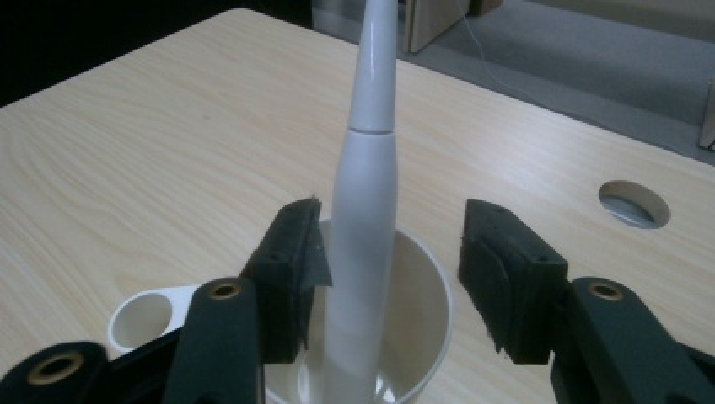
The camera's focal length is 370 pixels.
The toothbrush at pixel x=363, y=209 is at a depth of 12.4cm.
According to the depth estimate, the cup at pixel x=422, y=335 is 15.8cm from the camera.
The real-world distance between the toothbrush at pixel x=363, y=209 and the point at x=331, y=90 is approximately 30.1cm.
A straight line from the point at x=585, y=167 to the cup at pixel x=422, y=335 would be 25.6cm long.
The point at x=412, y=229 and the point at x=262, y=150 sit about 15.4cm from each other.
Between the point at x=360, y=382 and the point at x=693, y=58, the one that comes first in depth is the point at x=360, y=382.
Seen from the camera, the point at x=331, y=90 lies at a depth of 39.6cm.
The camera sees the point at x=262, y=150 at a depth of 33.1cm.
